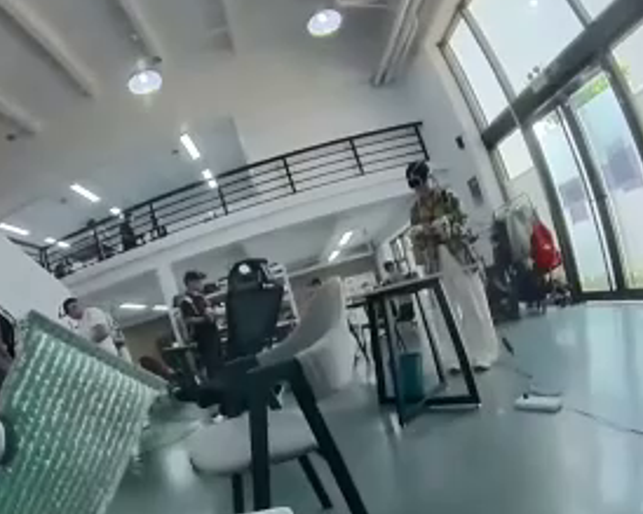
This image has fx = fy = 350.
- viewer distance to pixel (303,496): 1.2 meters.
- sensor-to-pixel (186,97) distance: 5.9 meters.
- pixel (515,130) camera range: 4.8 meters.
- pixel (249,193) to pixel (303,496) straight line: 5.5 meters.
